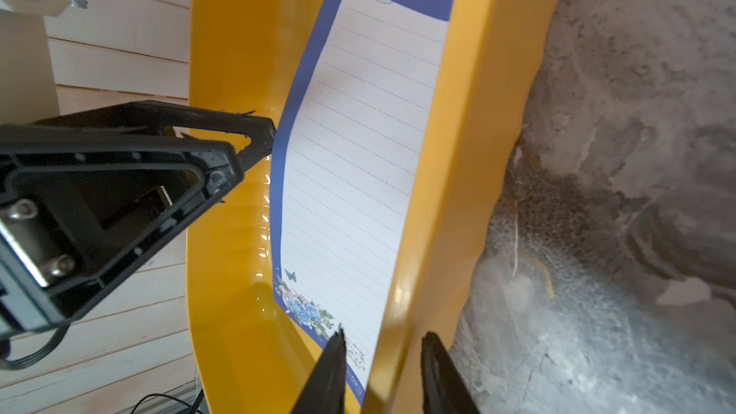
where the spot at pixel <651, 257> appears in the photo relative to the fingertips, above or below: Above.
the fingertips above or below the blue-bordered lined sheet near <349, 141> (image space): Below.
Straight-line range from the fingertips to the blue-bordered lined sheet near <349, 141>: 10.7 cm.
